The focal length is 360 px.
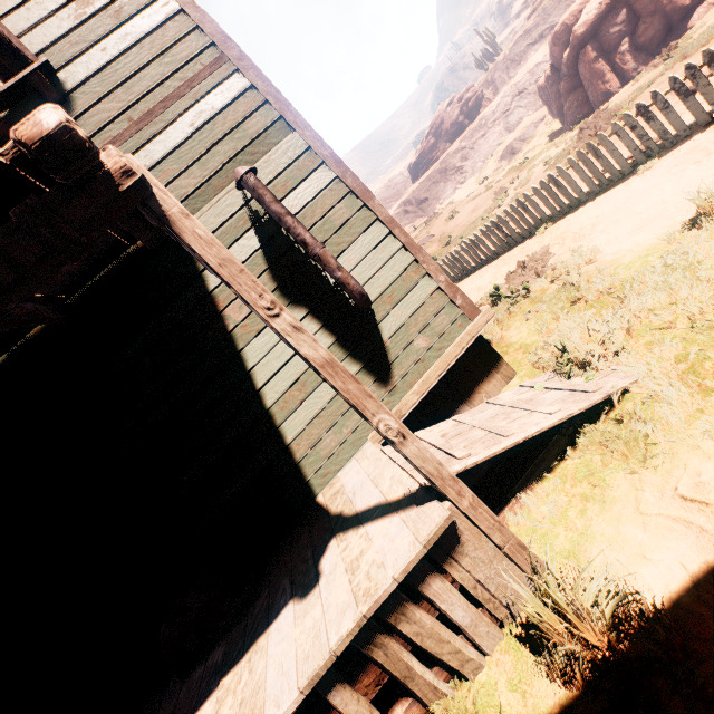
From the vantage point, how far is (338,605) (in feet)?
7.27

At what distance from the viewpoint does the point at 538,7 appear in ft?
150

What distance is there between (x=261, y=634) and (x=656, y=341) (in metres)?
3.89

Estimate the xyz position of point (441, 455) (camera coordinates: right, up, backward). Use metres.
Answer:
(0.69, -0.81, -2.92)

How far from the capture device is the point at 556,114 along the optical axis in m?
23.6

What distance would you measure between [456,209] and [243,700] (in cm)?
3192

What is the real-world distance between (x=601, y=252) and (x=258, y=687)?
6390 millimetres

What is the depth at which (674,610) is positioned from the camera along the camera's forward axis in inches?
69.1

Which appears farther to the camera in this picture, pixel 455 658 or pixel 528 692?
pixel 455 658

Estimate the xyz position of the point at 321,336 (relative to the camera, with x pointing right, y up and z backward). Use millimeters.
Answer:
(-391, 230, -3975)

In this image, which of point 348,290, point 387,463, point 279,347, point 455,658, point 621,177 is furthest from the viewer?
point 621,177

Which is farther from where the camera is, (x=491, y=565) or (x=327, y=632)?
(x=491, y=565)

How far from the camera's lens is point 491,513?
7.57ft

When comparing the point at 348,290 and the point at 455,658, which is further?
the point at 348,290

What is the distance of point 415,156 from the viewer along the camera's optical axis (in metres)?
49.6

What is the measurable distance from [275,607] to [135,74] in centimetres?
518

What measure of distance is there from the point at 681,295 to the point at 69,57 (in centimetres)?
624

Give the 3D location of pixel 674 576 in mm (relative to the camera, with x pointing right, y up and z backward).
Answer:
(1655, -1143, -1861)

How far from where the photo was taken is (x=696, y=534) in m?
1.93

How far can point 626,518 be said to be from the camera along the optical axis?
224 cm

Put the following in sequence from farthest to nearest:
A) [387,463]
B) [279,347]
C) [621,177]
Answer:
[621,177]
[279,347]
[387,463]

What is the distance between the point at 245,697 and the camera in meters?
2.22

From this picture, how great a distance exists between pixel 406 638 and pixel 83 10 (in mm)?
6137
